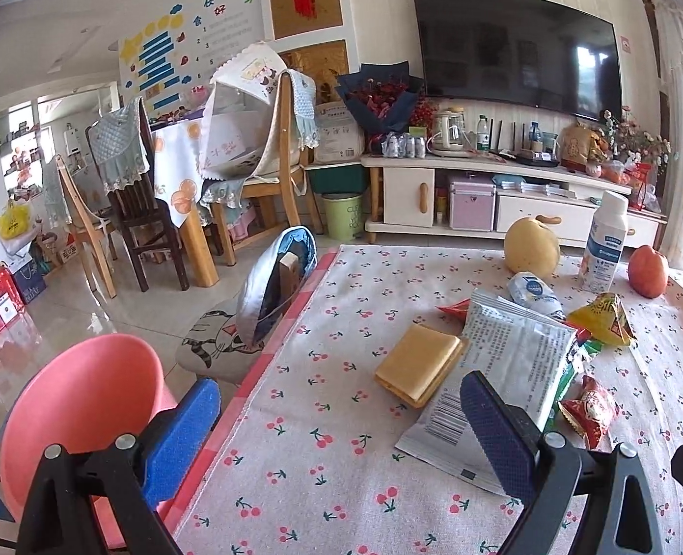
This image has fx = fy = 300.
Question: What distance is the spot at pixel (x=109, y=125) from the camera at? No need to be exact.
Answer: 0.87m

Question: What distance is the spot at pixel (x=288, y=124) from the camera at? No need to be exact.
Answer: 1.13m

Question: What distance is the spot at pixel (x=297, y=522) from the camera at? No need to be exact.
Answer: 0.14m

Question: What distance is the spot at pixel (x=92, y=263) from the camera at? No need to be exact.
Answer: 1.42m

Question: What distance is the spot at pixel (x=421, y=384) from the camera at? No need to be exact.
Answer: 0.19m

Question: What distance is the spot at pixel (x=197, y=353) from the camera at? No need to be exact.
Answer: 0.57m

